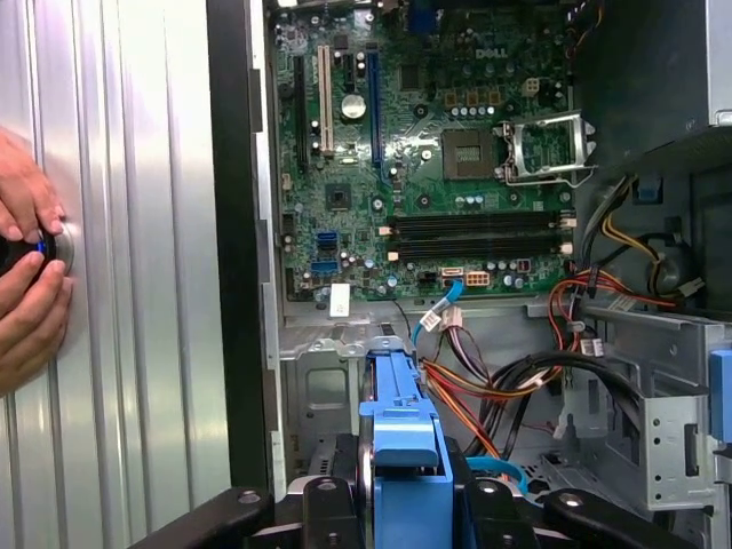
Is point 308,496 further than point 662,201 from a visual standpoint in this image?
No

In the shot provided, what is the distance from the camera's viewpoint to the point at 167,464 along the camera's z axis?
0.404 metres

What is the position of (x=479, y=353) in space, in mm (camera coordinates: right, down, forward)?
(100, 64, 397)

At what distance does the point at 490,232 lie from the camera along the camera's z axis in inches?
14.83

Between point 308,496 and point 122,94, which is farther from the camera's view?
point 122,94

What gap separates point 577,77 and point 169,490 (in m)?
0.507

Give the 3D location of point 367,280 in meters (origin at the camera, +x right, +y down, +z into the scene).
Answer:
(0.001, 0.000, 0.381)

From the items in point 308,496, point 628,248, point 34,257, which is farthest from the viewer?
point 628,248

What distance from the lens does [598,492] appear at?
0.344 m

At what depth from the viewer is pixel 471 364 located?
362 millimetres

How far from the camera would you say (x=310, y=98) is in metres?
0.374

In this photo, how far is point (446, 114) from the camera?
1.245 feet

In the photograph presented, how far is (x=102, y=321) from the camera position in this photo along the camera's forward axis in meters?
0.400

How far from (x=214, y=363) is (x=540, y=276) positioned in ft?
0.964

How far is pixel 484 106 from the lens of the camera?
378 millimetres

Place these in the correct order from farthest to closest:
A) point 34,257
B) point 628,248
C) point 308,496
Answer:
point 628,248
point 34,257
point 308,496

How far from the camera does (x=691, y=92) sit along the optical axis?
249 mm

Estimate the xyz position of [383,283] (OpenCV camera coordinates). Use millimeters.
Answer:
(15, 2, 381)

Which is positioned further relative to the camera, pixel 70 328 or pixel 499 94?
pixel 70 328

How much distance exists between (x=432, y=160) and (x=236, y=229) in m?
0.212

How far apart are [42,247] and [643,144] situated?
1.521 ft

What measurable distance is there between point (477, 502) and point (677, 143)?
26.9cm

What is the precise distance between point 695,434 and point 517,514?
0.662 feet
